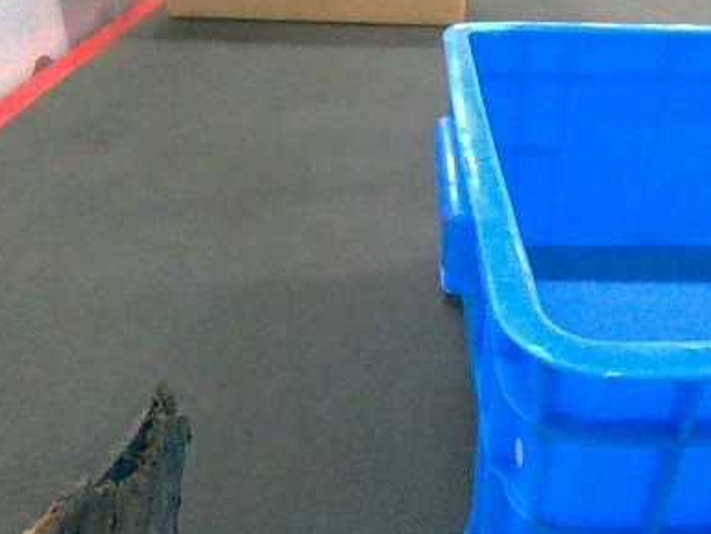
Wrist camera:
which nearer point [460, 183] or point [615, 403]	Point [615, 403]
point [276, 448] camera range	39.2cm
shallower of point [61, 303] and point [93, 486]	Point [93, 486]
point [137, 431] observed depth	9.4cm
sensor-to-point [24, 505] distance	37.2cm
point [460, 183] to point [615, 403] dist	13.3cm
